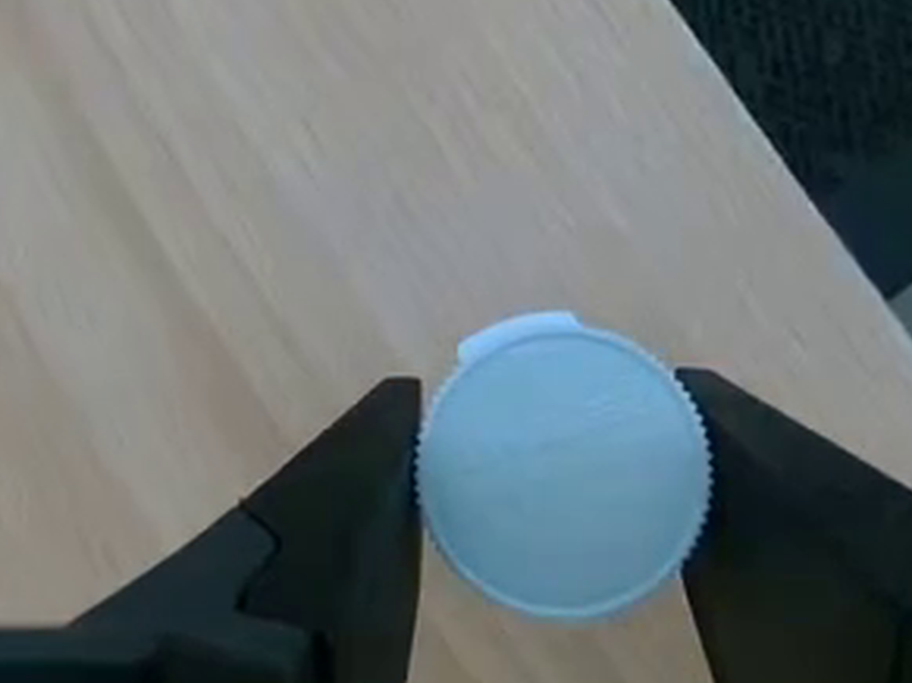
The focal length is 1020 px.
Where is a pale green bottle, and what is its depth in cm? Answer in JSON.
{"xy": [562, 471], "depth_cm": 9.1}
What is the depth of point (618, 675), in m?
0.155
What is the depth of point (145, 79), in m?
0.175
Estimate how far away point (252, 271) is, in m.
0.169
